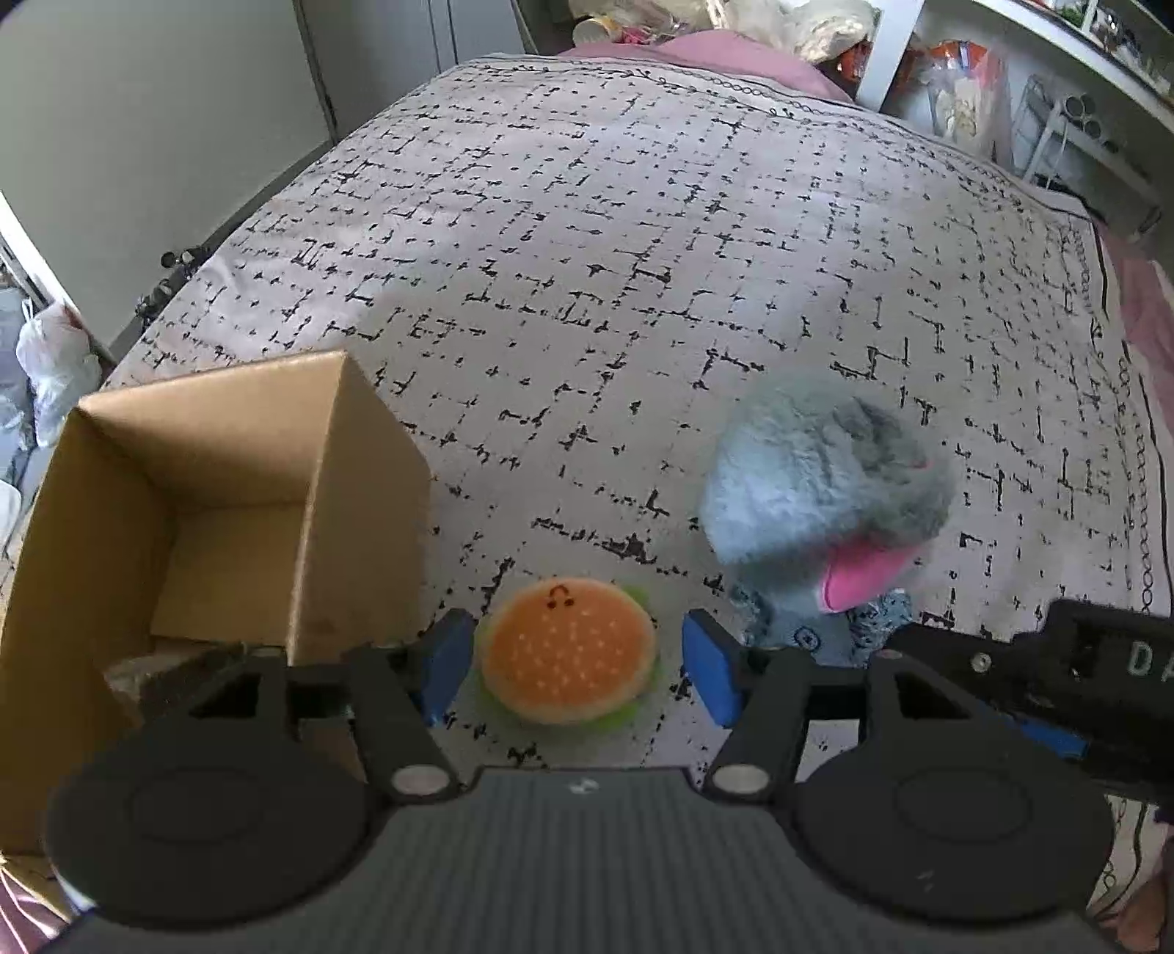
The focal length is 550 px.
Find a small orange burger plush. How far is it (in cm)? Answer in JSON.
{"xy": [565, 649], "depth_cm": 16.4}
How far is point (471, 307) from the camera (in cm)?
28.2
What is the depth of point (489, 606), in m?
0.204
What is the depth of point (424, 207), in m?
0.338
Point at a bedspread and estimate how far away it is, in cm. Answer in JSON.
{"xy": [624, 257], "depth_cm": 29.2}
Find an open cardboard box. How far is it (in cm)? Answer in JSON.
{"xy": [219, 514], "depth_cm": 22.5}
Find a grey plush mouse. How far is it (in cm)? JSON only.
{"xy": [821, 492], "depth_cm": 13.3}
